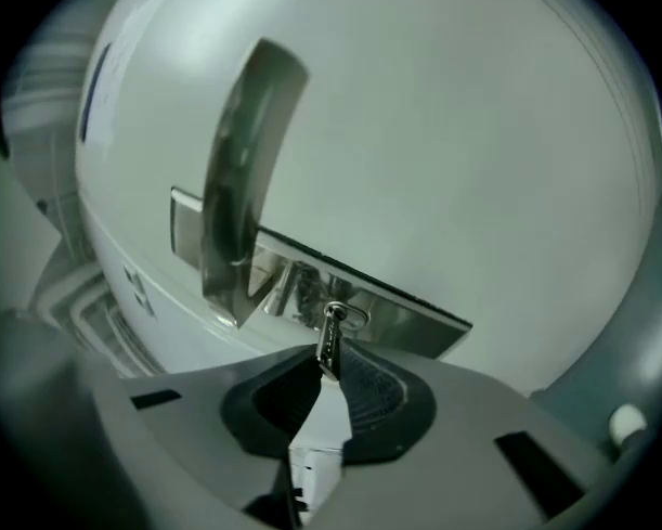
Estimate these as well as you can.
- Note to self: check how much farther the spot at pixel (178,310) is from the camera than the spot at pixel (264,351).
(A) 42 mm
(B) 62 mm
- B
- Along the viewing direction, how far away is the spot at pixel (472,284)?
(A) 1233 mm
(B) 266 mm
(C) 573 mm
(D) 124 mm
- D
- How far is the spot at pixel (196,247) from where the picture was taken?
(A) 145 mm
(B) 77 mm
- A
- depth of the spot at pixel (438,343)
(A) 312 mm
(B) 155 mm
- B
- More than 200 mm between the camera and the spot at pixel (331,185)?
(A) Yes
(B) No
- B
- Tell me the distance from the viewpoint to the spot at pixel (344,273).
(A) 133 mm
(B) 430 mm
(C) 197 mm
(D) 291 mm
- A
